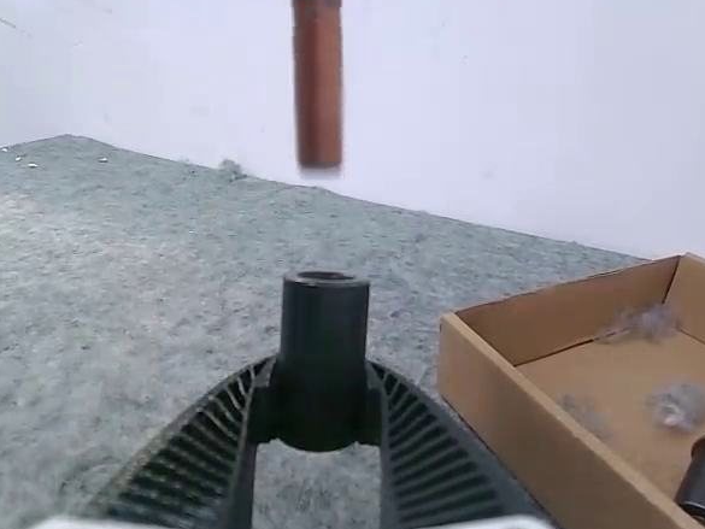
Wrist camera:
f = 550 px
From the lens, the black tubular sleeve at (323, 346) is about 0.118 m away.
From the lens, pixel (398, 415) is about 0.104 m away.
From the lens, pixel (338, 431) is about 0.122 m away.
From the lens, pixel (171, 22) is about 0.590 m away.
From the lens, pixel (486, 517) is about 0.081 m away.
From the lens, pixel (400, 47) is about 0.527 m away.
